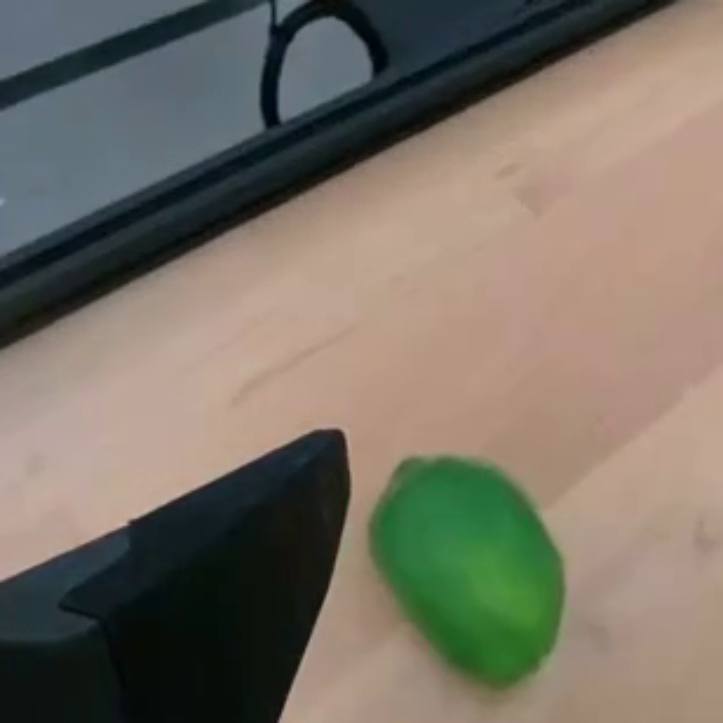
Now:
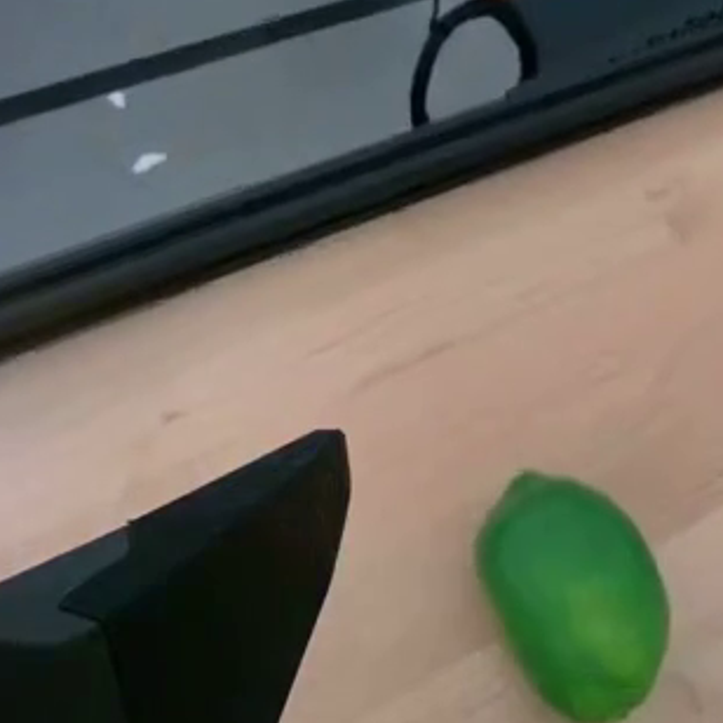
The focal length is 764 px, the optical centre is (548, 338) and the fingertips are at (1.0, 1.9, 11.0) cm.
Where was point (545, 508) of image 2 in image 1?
[429, 490]
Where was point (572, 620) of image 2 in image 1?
[472, 589]
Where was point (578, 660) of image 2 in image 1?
[482, 625]
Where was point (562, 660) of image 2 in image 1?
[467, 628]
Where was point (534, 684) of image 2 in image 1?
[444, 654]
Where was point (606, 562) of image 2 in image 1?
[494, 532]
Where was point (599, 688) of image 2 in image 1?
[506, 649]
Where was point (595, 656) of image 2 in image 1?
[497, 618]
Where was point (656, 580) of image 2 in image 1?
[545, 541]
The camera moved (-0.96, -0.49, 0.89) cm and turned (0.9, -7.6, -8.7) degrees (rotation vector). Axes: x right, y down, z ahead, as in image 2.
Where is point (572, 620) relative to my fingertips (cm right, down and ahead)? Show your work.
Match in image 1: (472, 589)
Lens distortion: small
Corrected for the turn = (472, 589) rotated by (-0.9, 7.6, 8.7) degrees = (535, 594)
Shift in x = 535 - 572 = -37 px
Pixels from centre = 535 - 548 = -13 px
Depth = (focal length * move right - pixels from centre * move ahead) / shift = (764 * (-0.96) - (-13) * 0.89) / (-37) = (-733.44 - (-11.57)) / (-37) = -721.87 / (-37) = 19.5 cm
Right of the camera = (x - centre x) * depth / focal length = (572 - 548) * 19.5 / 764 = 0.6 cm
Down from the camera = (y - centre y) * depth / focal length = (620 - 338) * 19.5 / 764 = 7.2 cm
From the fingertips = (right, down, depth) - fingertips = (0.6, 7.2, 19.5) - (1.0, 1.9, 11.0) = (-0.4, 5.3, 8.5) cm
Would closing now pinch that exact spot? no
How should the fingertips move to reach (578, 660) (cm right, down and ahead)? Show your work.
Match in image 1: (482, 625)
Lens distortion: small
Corrected for the turn = (482, 625) rotated by (-0.9, 7.6, 8.7) degrees = (540, 631)
Shift in x = 540 - 578 = -38 px
Pixels from centre = 540 - 548 = -8 px
Depth = (focal length * move right - pixels from centre * move ahead) / shift = (764 * (-0.96) - (-8) * 0.89) / (-38) = (-733.44 - (-7.12)) / (-38) = -726.32 / (-38) = 19.1 cm
Right of the camera = (x - centre x) * depth / focal length = (578 - 548) * 19.1 / 764 = 0.8 cm
Down from the camera = (y - centre y) * depth / focal length = (660 - 338) * 19.1 / 764 = 8.1 cm
From the fingertips = (right, down, depth) - fingertips = (0.8, 8.1, 19.1) - (1.0, 1.9, 11.0) = (-0.2, 6.2, 8.1) cm
Would closing now pinch that exact spot? no
